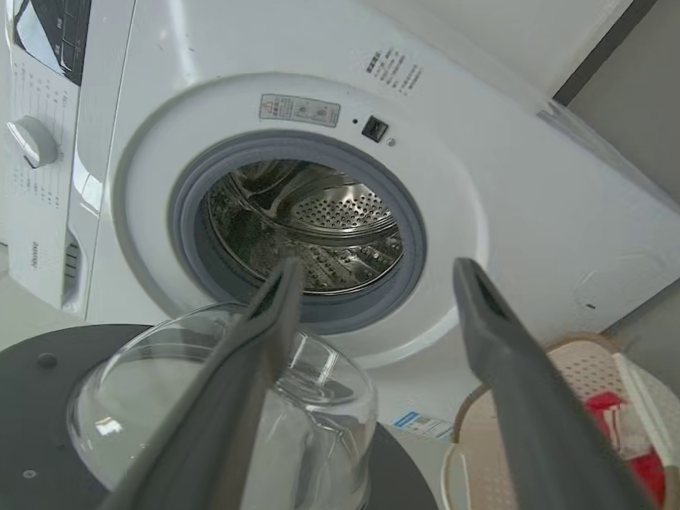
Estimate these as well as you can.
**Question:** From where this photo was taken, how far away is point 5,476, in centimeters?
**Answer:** From the viewpoint of this photo, point 5,476 is 25.8 cm away.

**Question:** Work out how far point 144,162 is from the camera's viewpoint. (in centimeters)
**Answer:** In this image, the depth of point 144,162 is roughly 45.1 cm.

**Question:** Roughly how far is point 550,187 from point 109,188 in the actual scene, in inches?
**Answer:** A string stretched from point 550,187 to point 109,188 would measure 19.9 in.

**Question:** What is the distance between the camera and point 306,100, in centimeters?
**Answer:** The distance between the lens and point 306,100 is 38.7 cm.

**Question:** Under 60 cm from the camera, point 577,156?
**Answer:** yes

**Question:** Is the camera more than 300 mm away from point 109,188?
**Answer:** yes

